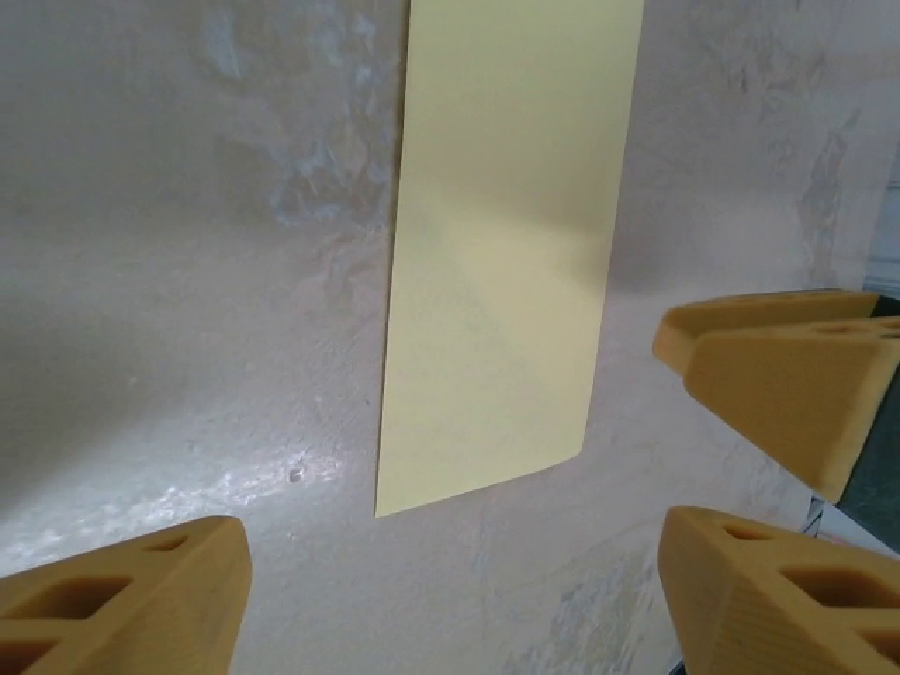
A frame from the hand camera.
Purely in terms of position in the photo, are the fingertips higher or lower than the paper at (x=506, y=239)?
Lower.

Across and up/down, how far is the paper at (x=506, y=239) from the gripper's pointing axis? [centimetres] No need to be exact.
Right by 2 centimetres, then up by 2 centimetres.

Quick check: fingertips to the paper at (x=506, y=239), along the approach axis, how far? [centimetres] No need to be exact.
About 10 centimetres.

